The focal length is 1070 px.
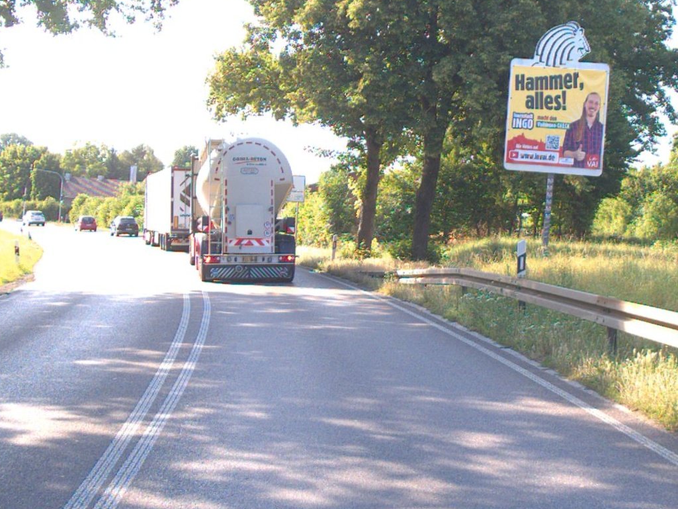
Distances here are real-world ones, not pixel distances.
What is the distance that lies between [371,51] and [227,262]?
24.0 ft

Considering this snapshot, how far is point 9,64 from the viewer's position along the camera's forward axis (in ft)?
94.6

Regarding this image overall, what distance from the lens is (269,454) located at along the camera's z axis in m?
7.38

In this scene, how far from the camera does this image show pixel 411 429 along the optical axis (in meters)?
8.28

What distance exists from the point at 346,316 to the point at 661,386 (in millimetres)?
9800

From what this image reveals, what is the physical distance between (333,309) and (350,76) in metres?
12.0

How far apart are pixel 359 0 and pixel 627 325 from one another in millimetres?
19081

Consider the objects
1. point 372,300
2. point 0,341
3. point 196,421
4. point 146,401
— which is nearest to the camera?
point 196,421

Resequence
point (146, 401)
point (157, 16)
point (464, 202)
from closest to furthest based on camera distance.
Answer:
1. point (146, 401)
2. point (157, 16)
3. point (464, 202)

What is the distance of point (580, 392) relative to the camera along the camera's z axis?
33.5 feet

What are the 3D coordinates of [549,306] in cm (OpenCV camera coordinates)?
(281, 66, 1424)

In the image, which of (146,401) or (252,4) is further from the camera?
(252,4)

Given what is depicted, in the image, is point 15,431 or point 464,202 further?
point 464,202

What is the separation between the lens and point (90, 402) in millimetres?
9344

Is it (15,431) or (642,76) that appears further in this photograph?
(642,76)

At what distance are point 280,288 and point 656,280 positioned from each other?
12.6 metres

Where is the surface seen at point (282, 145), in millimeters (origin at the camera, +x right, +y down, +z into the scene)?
(-1510, -2794, 28595)

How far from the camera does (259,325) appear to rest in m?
16.7

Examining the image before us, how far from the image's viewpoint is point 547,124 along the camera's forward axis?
27474mm

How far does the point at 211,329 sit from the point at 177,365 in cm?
407

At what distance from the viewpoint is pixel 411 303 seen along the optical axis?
2168cm

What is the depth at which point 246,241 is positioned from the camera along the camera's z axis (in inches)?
1099

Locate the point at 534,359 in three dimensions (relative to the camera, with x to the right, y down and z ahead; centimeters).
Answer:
(234, 119, 1282)
